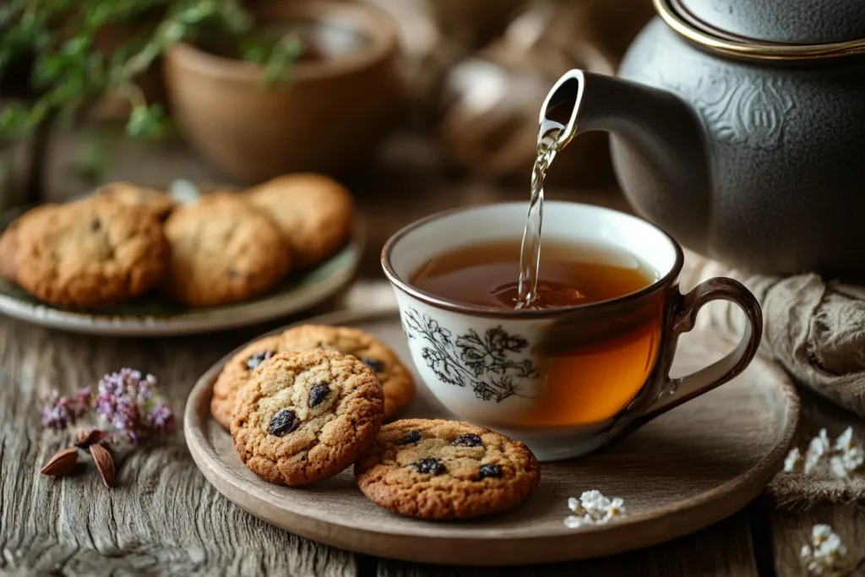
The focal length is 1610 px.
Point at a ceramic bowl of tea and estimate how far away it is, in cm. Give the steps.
Position in the image: (563, 329)
Edge pixels: (394, 290), (750, 360)
Size in pixels = sqrt((750 - 394)^2 + (360 - 290)^2) = 363 px
Actual size: about 11.6 cm
Distance = focal length * actual size / size in pixels = 1610 * 11.6 / 363 = 51.4 cm
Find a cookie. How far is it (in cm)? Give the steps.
Position in the image: (309, 341)
Edge pixels: (222, 369), (399, 359)
Size in pixels = sqrt((399 - 222)^2 + (369 - 359)^2) = 177 px
Actual size: about 6.2 cm
Distance = focal length * actual size / size in pixels = 1610 * 6.2 / 177 = 56.4 cm
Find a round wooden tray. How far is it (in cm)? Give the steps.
Position in the image: (635, 470)
Edge pixels: (228, 497), (786, 449)
Size in pixels = sqrt((786 - 228)^2 + (497 - 449)^2) = 560 px
Actual size: about 17.5 cm
Distance = focal length * actual size / size in pixels = 1610 * 17.5 / 560 = 50.3 cm
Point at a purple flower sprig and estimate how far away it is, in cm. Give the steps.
Position in the image: (116, 406)
Edge pixels: (46, 405), (172, 411)
Size in pixels = sqrt((172 - 46)^2 + (411 - 405)^2) = 126 px
Actual size: about 4.4 cm
Distance = focal length * actual size / size in pixels = 1610 * 4.4 / 126 = 56.2 cm
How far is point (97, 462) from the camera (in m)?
0.53
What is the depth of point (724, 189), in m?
0.56
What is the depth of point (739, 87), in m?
0.55
